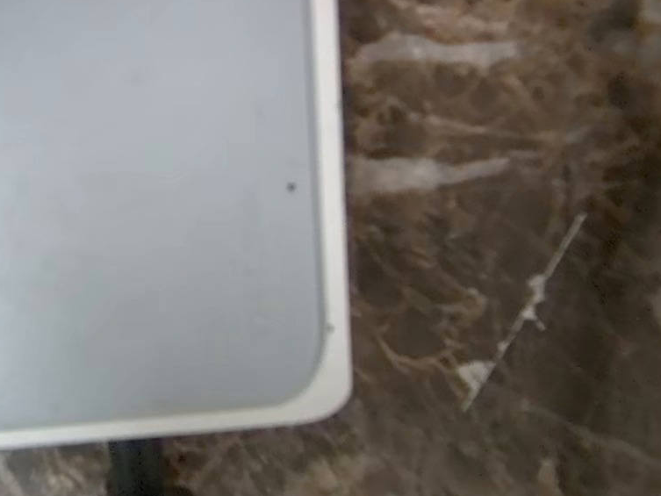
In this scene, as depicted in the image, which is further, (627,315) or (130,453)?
(627,315)

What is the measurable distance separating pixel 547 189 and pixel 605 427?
0.04 metres

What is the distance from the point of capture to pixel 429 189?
0.325 feet

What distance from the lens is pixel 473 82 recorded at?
0.314 ft

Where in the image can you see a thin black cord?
(137, 458)

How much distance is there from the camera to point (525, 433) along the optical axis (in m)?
0.12

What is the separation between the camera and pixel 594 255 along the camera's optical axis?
10.9 centimetres

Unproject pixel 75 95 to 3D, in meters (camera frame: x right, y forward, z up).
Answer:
(-0.030, 0.064, 0.017)

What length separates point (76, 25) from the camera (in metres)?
0.06

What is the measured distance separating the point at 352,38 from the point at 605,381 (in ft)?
0.22

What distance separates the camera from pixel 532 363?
112 millimetres

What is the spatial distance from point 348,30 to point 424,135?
0.02m

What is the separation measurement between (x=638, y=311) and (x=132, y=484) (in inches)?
3.30

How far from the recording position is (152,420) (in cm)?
7.2

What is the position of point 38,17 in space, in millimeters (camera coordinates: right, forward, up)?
(-33, 61, 25)

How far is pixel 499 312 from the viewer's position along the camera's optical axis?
10.8cm
